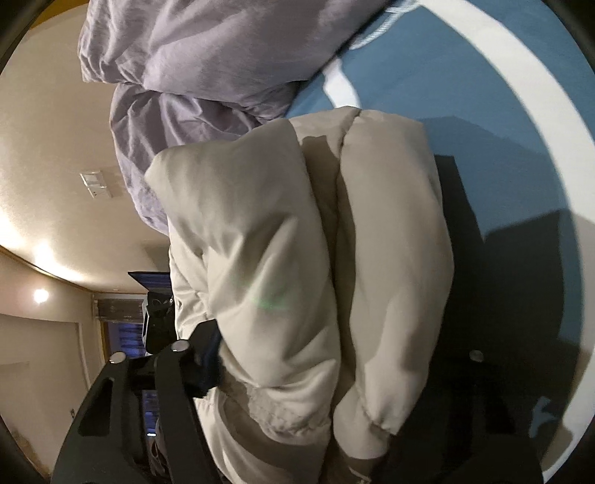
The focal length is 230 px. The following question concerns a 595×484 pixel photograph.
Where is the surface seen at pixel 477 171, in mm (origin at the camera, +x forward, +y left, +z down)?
(76, -85, -33)

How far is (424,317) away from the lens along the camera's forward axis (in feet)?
0.180

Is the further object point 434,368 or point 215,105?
point 215,105

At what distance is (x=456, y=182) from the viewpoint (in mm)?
88

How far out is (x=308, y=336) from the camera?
0.067 m

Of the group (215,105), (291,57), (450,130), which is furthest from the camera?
(215,105)

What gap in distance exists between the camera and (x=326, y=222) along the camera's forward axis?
7.8 centimetres

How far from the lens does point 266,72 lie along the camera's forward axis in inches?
7.55

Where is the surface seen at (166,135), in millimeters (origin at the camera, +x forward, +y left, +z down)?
(331, 235, -195)

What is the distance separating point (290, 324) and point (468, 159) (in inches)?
4.23

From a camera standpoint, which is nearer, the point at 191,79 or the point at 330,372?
the point at 330,372

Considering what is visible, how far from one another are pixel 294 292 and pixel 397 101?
136mm

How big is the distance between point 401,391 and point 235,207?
0.075 metres

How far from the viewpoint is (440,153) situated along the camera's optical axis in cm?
9.5

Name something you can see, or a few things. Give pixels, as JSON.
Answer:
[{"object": "light switch", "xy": [94, 184]}, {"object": "dark window", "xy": [122, 334]}]

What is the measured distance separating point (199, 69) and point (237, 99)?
0.245 feet

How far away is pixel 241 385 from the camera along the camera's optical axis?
7.7 cm

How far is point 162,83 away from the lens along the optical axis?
201 millimetres
